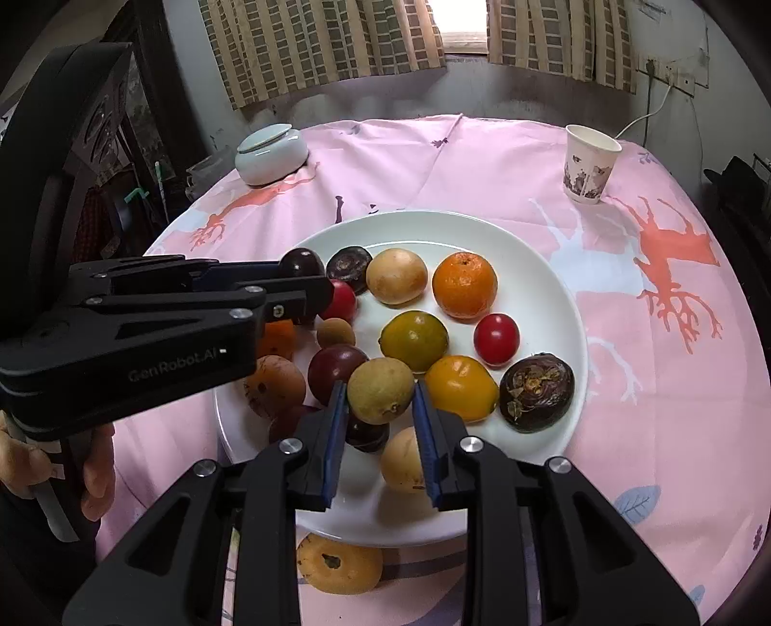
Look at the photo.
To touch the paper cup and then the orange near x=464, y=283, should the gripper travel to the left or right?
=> Left
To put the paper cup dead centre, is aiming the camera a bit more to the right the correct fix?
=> Yes
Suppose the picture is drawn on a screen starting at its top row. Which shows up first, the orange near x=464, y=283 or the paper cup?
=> The paper cup
